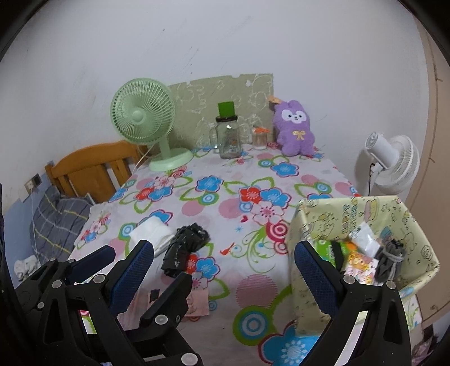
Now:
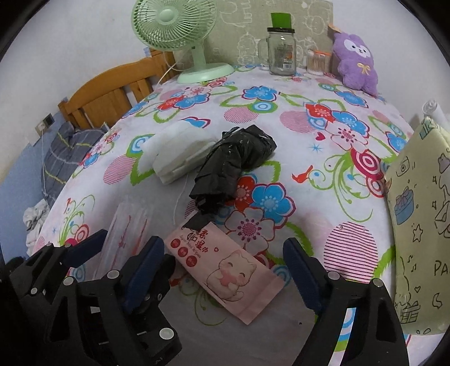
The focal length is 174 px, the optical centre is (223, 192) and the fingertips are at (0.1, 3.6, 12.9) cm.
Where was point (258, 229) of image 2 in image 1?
[199, 282]
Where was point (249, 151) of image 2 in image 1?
[191, 243]
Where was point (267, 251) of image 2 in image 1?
[203, 293]
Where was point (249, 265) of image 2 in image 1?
[195, 300]
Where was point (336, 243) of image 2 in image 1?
[245, 287]
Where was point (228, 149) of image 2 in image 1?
[178, 245]
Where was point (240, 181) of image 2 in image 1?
[190, 257]
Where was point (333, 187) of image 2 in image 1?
[246, 255]
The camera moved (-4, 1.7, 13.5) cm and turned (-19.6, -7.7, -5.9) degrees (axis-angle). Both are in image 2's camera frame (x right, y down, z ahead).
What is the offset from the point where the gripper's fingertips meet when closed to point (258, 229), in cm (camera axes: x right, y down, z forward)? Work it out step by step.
Same point in image 1: (199, 282)
Lens distortion: too large to triangulate
Depth: about 13.6 cm
Right of the camera = (x - centre x) * depth / focal length = (258 - 223) * 13.6 / 174 = 2.7 cm
Down from the camera = (y - centre y) * depth / focal length = (229 - 192) * 13.6 / 174 = 2.9 cm
Offset = (right, down, depth) - fingertips = (2.7, 2.9, 13.6) - (0.1, 3.6, 12.9) = (2.6, -0.7, 0.7) cm
Between the fingers? maybe
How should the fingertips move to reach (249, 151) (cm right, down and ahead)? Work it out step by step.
Same point in image 1: (191, 243)
Lens distortion: too large to triangulate
Depth: about 14.9 cm
Right of the camera = (x - centre x) * depth / focal length = (249 - 223) * 14.9 / 174 = 2.2 cm
Down from the camera = (y - centre y) * depth / focal length = (151 - 192) * 14.9 / 174 = -3.5 cm
Offset = (right, down, depth) - fingertips = (2.2, -3.5, 14.9) - (0.1, 3.6, 12.9) = (2.1, -7.1, 2.0) cm
Between the fingers? no
